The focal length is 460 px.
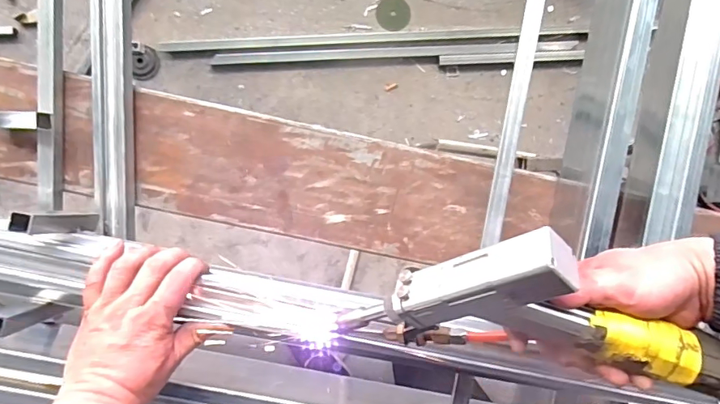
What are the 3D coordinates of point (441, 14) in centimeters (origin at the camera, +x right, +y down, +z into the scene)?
(22.9, -52.6, 127.4)

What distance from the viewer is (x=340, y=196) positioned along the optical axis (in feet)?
1.987

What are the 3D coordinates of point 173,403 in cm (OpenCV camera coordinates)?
(-20.8, 22.5, 53.3)

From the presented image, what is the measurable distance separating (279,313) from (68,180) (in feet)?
1.134

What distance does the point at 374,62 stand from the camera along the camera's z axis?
126.1 centimetres

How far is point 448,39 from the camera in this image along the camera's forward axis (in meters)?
1.283

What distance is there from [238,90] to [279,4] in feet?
0.825

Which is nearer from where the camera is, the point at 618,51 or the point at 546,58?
the point at 618,51

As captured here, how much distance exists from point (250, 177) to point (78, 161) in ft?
0.695

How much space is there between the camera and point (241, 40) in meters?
1.239

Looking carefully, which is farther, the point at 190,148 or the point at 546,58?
the point at 546,58

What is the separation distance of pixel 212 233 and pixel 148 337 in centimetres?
86.7

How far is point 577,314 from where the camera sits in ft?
1.093

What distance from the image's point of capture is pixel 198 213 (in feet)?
1.978

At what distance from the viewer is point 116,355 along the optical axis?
1.319 feet

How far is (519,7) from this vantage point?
131.8cm

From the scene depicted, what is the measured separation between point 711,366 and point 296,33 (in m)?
1.133

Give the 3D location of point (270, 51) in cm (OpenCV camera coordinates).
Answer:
(-23.6, -40.1, 122.8)

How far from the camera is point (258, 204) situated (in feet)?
1.974

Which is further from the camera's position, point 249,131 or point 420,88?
point 420,88

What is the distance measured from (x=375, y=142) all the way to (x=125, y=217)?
0.321m
